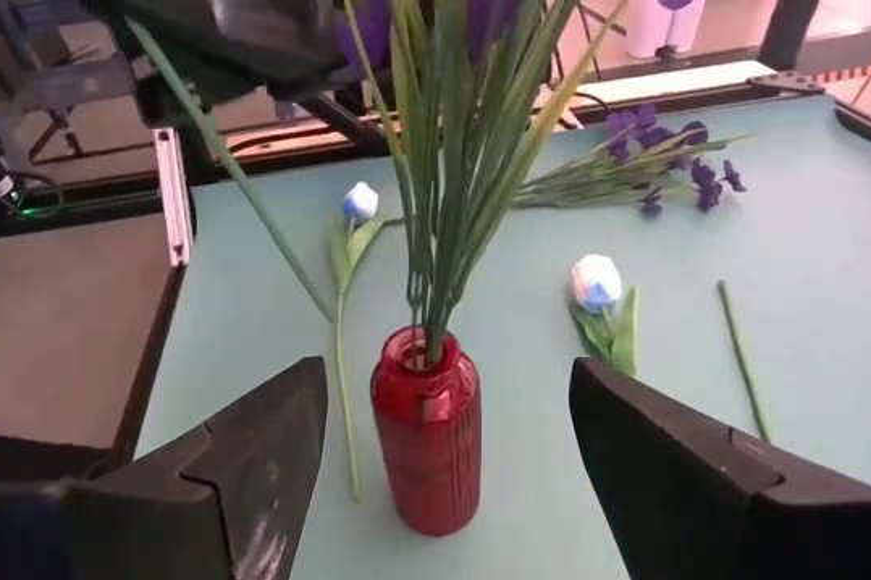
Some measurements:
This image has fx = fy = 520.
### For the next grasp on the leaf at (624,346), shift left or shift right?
Right.

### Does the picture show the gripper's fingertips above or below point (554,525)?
Above.

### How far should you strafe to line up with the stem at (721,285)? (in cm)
25.2 cm right.

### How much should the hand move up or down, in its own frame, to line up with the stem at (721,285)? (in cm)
8.9 cm down.

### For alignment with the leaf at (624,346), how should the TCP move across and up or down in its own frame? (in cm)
14.6 cm right and 11.0 cm down.

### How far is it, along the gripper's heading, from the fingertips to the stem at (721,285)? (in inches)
12.1 in.

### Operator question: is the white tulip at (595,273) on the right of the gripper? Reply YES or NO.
YES.

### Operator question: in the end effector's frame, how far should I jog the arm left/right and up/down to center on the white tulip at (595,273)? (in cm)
13.9 cm right and 7.4 cm down.

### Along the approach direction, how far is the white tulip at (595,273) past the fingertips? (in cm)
29.1 cm.

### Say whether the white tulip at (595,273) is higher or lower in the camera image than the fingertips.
Higher.

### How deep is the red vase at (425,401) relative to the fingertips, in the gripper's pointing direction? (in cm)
9.9 cm.

